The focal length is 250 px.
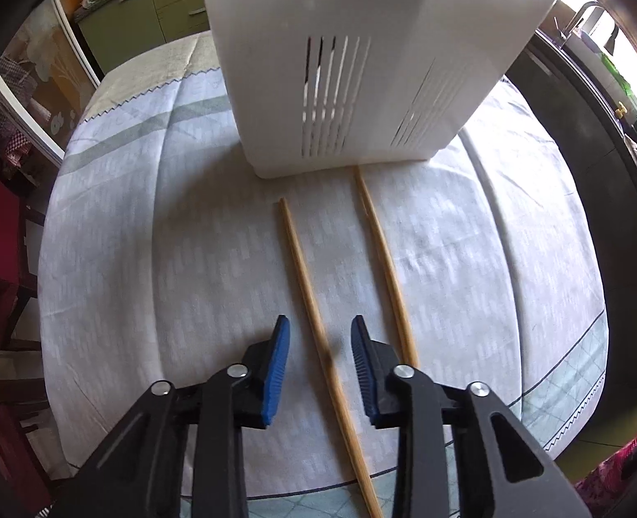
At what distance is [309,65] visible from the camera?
0.242 ft

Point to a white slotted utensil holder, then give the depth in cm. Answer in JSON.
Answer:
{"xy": [355, 82], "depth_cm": 8.5}

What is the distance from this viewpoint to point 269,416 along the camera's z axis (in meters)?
0.067

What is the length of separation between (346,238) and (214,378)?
10.3 centimetres

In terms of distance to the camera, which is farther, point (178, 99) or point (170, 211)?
point (178, 99)

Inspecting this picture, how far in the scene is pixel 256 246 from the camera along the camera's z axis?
14.1cm

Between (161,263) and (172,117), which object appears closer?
(161,263)

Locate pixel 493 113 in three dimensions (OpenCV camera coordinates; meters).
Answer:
(0.196, -0.163, 0.199)

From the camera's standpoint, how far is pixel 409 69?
0.079 metres

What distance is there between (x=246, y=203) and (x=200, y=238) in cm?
3.5

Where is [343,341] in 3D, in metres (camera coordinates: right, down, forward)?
(0.013, 0.044, 0.132)

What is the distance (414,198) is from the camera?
6.20 inches

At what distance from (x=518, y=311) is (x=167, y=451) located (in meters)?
0.214

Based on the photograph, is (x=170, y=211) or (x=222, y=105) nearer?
(x=170, y=211)

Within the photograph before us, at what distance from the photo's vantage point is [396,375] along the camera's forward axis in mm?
74

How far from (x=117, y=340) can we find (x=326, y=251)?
0.147m

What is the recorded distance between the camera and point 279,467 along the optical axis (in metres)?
0.109

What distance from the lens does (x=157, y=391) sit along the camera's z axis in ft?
0.200
